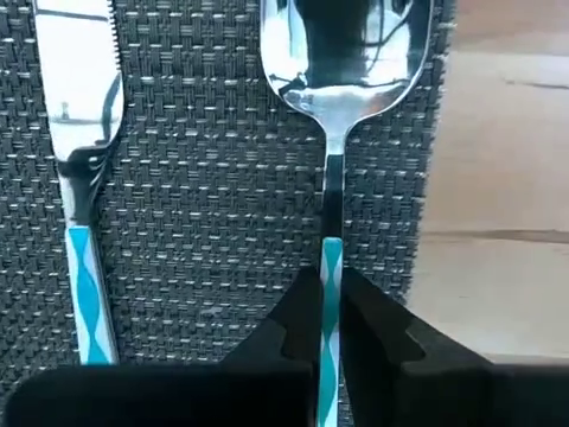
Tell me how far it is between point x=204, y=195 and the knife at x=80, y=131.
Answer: approx. 0.038m
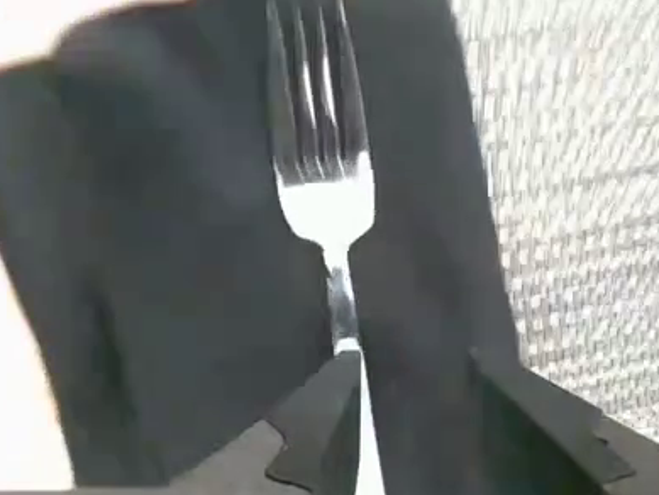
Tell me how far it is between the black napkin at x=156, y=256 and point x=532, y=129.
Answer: approx. 0.111m
